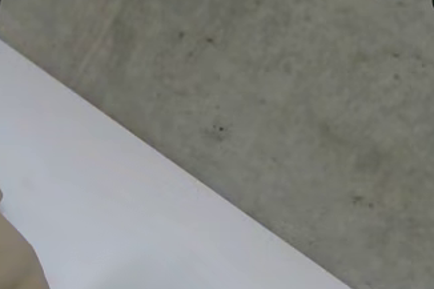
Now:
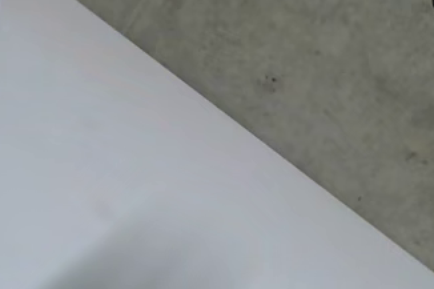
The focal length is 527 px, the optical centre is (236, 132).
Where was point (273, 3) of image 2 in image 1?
[217, 55]
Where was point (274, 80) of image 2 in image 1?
[222, 129]
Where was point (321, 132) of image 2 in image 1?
[269, 179]
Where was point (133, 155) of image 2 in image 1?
[76, 216]
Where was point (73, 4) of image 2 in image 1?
[19, 60]
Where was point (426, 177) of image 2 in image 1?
[373, 220]
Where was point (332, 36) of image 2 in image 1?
[275, 86]
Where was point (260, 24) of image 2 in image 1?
[205, 76]
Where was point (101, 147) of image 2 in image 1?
[42, 210]
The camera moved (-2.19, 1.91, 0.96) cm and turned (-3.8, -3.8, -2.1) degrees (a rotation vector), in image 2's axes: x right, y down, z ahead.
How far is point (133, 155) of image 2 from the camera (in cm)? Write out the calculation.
Match in image 1: (76, 216)
Lens distortion: small
With the camera's turn undone = (76, 216) rotated by (3.8, 3.8, 2.1) degrees = (112, 174)
Disparity in x = 112 - 133 = -21 px
Pixels from centre = 112 - 236 = -124 px
Depth = (focal length * move right - pixels from centre * move ahead) / disparity = (527 * (-2.19) - (-124) * 0.96) / (-21) = (-1154.13 - (-119.04)) / (-21) = -1035.09 / (-21) = 49.3 cm
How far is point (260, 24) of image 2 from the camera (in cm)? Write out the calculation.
Match in image 1: (205, 76)
Lens distortion: small
With the camera's turn undone = (205, 76) rotated by (3.8, 3.8, 2.1) degrees = (243, 40)
Disparity in x = 243 - 260 = -17 px
Pixels from centre = 243 - 236 = 7 px
Depth = (focal length * move right - pixels from centre * move ahead) / disparity = (527 * (-2.19) - 7 * 0.96) / (-17) = (-1154.13 - 6.72) / (-17) = -1160.85 / (-17) = 68.3 cm
